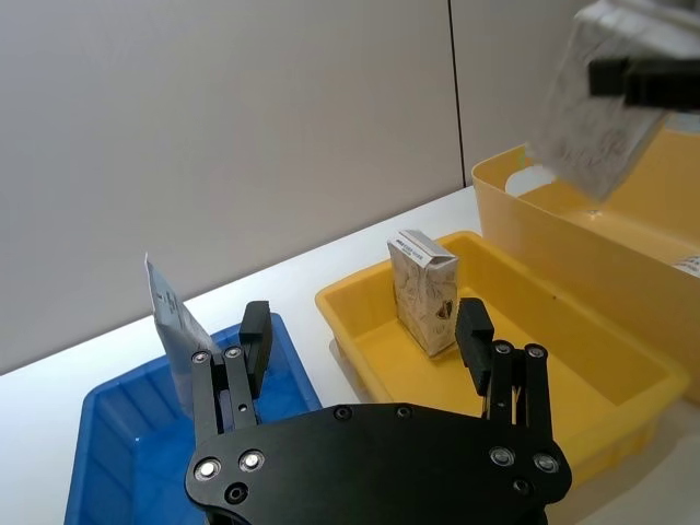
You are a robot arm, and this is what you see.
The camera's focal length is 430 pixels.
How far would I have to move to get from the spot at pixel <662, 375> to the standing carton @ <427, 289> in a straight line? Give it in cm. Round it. 16 centimetres.
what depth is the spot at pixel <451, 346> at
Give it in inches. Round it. 16 inches.
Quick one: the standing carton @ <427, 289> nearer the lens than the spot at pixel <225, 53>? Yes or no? Yes.
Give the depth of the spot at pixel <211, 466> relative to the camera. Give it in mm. 111 millimetres.
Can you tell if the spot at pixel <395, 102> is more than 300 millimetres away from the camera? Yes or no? Yes.
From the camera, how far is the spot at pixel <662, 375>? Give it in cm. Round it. 27 centimetres.
